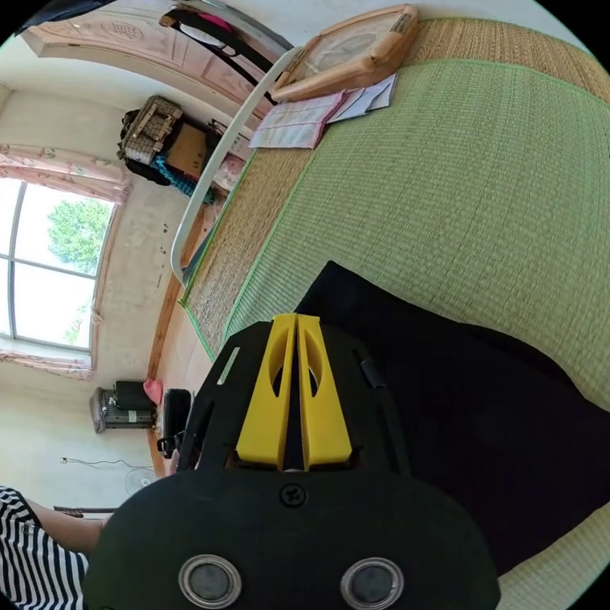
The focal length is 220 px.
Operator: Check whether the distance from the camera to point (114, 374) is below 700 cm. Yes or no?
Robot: Yes
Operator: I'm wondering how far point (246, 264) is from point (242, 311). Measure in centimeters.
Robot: 12.4
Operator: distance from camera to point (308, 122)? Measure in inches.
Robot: 19.1
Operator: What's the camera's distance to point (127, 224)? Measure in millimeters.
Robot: 2439
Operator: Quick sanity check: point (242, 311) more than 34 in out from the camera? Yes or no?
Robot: No
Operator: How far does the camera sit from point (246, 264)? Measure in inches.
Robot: 21.5
